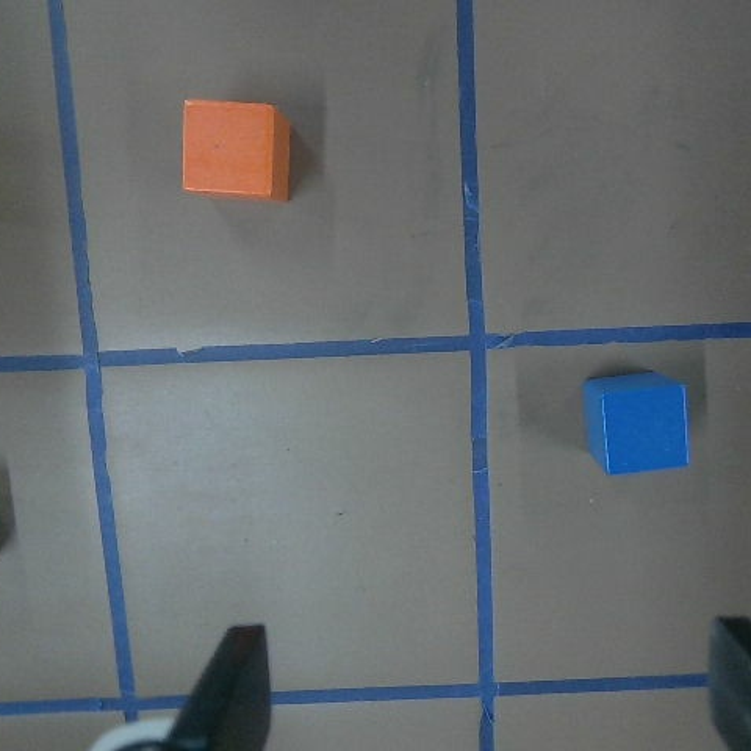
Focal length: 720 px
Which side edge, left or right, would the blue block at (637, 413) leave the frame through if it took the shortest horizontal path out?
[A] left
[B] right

B

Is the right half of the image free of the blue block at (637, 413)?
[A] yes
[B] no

B

